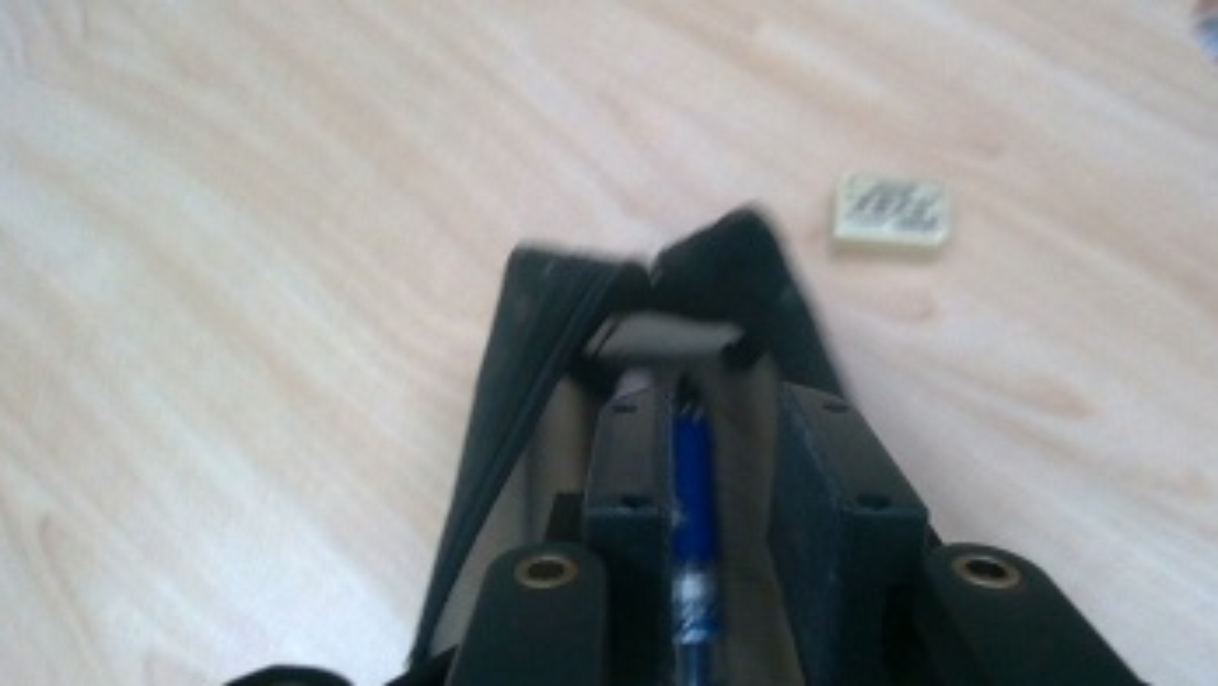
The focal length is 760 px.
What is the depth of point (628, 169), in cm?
25.7
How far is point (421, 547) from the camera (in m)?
0.213
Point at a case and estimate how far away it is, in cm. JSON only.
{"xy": [509, 400], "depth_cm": 15.1}
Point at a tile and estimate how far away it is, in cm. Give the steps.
Position in the image: (894, 208)
Endpoints: (831, 215), (950, 215)
Span in pixels = 950 − 831 = 119 px
Actual span ≈ 3.5 cm
Distance from the camera = focal length × actual span ÷ span in pixels = 760 × 3.5 ÷ 119 = 22.4 cm
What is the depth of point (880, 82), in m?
0.263
